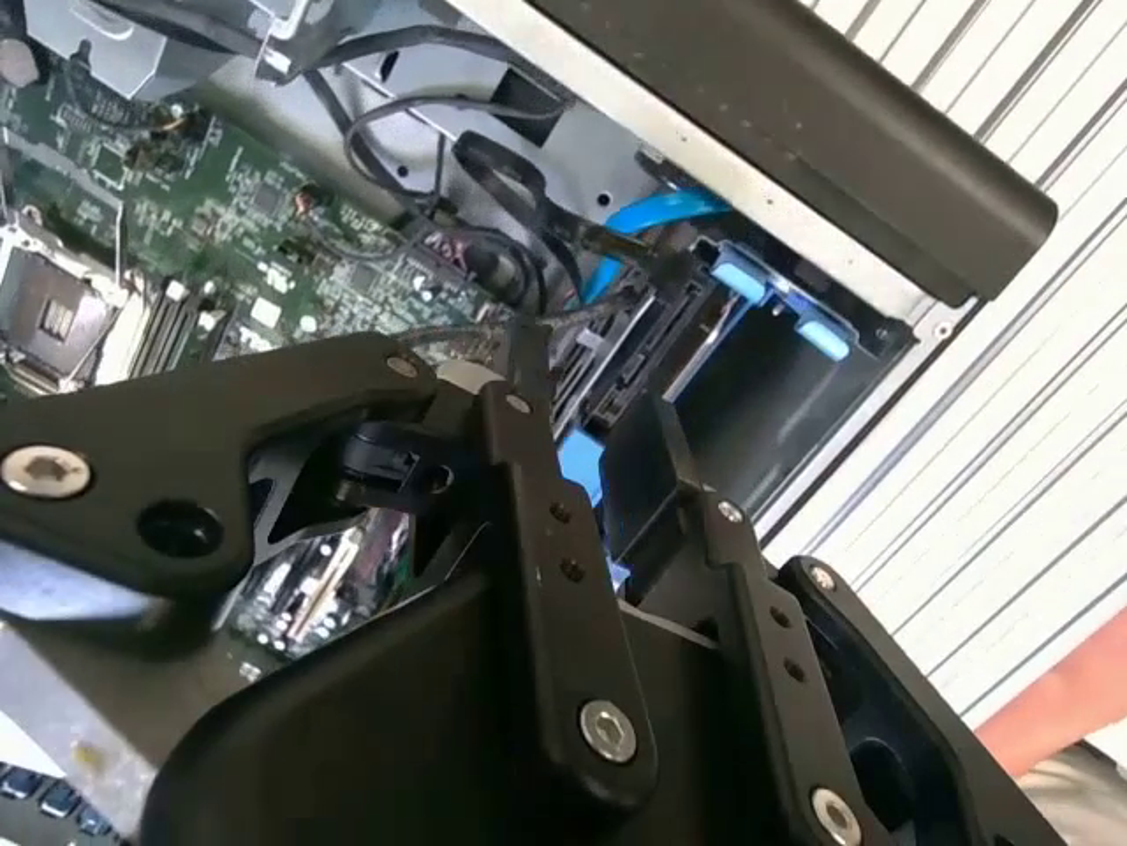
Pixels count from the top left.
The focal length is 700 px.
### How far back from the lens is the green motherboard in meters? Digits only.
0.353

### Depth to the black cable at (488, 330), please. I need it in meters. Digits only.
0.360

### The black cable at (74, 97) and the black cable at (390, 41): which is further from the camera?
black cable at (74, 97)

